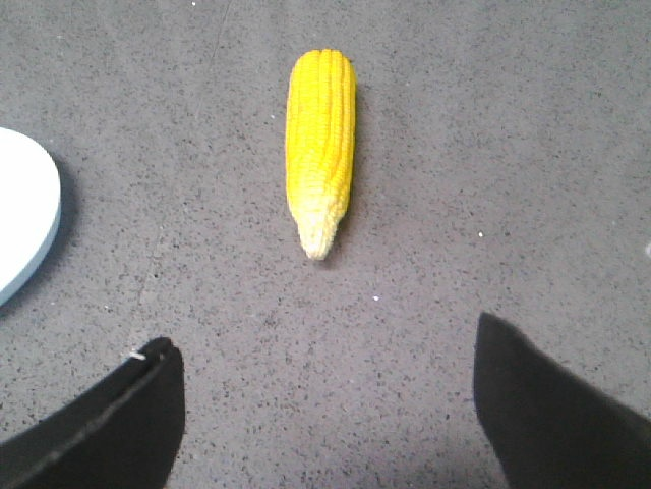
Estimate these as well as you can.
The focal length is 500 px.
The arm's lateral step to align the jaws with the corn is 6 millimeters left.
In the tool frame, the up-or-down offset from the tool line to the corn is 13 millimeters up.
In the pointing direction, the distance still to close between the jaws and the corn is 238 millimeters.
